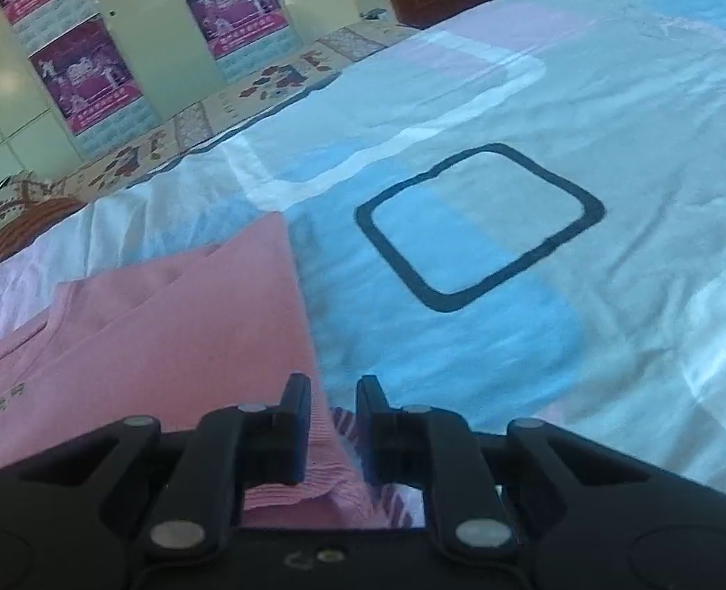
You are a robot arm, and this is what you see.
Please give distance of the point at column 308, row 195 from the patterned bedsheet seen at column 658, row 222. Write "unknown" for anything that's not in the picture.
Answer:
22 cm
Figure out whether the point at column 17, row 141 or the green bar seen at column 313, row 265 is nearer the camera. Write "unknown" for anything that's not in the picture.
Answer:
unknown
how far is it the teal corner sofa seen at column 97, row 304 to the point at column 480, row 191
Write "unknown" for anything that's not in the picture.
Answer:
unknown
What is the distance between the point at column 10, row 149 and the point at column 143, row 51, measured point to point?
Answer:
79 cm
